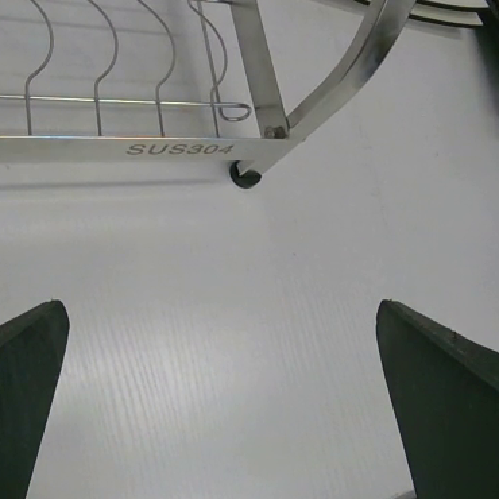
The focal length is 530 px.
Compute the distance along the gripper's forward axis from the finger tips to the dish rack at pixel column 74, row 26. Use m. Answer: 0.269
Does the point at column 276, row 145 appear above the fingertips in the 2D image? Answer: Yes
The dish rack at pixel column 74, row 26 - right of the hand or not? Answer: No
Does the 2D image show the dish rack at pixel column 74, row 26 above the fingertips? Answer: Yes
